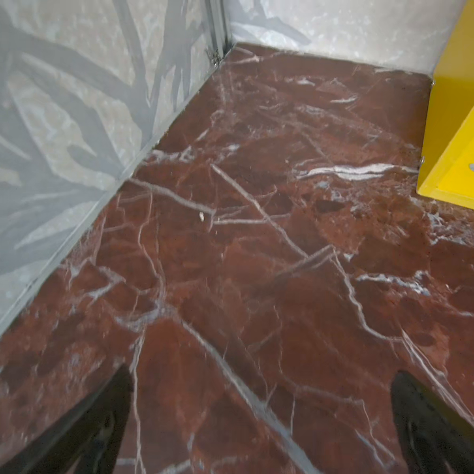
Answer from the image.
* **fingertip-to-marble at (266,273) distance:** 130 millimetres.
